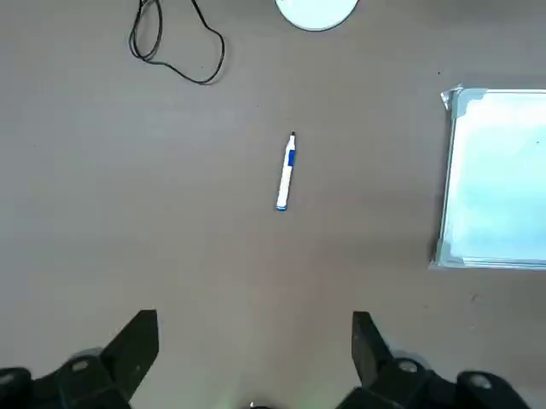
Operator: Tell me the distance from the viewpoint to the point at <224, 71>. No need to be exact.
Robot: 56 cm
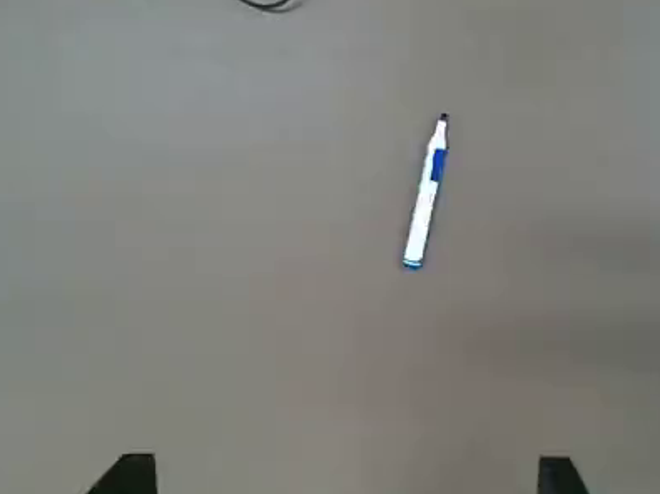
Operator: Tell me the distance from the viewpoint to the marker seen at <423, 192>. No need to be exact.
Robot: 56 cm
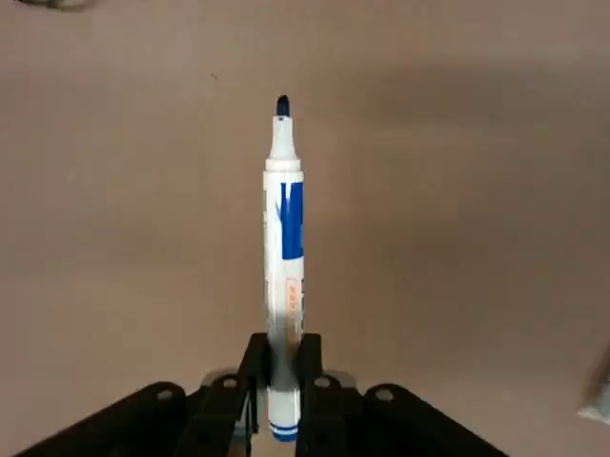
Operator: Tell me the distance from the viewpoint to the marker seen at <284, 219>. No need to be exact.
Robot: 13 cm
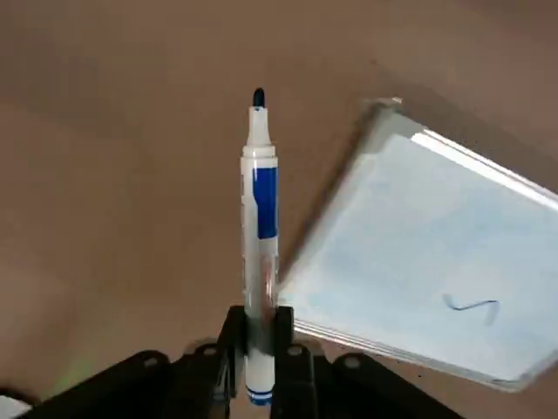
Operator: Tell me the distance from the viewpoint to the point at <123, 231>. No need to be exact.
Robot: 38 cm
